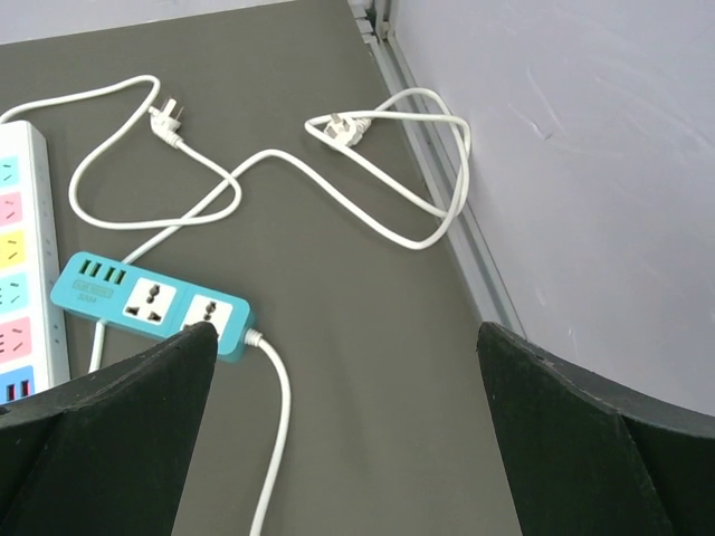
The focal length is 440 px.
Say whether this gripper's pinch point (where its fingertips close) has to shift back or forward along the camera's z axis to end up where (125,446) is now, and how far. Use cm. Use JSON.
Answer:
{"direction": "back", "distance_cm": 6.0}

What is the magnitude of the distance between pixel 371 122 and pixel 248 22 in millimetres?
215

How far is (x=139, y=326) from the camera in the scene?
34.9 centimetres

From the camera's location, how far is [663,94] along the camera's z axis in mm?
229

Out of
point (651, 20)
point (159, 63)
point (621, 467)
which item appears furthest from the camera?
point (159, 63)

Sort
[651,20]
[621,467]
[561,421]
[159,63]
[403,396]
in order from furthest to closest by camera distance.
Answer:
[159,63]
[403,396]
[651,20]
[561,421]
[621,467]

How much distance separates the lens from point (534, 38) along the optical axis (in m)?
0.317

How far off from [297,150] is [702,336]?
0.377m

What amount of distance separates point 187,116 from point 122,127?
6.6cm

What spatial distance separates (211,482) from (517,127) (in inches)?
14.88

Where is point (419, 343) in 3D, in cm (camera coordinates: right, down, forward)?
(5.5, 6.3, 38.8)

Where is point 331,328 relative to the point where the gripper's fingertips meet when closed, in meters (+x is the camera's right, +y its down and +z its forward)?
(-0.020, 0.031, 0.241)

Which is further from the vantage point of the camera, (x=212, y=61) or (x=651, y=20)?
(x=212, y=61)

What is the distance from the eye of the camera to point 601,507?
0.077m

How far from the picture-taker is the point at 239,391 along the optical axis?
1.198 ft

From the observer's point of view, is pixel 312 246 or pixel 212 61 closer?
pixel 312 246

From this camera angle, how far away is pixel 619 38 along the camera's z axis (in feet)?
0.811

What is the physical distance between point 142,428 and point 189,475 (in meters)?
0.285

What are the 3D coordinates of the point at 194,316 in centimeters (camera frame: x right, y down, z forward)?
(-13.2, 3.6, 35.5)

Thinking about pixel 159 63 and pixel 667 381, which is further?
pixel 159 63

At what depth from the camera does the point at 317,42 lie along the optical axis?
0.527 m

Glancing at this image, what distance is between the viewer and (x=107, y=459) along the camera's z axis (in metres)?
0.083

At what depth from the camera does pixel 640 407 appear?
0.083 meters

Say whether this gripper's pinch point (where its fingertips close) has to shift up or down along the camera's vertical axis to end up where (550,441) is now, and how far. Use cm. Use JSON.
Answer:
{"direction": "down", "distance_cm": 1.8}

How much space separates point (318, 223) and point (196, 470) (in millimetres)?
239

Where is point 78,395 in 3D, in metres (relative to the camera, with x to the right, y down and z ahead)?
(-0.053, 0.024, 0.083)

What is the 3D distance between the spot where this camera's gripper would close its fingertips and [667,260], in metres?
0.211
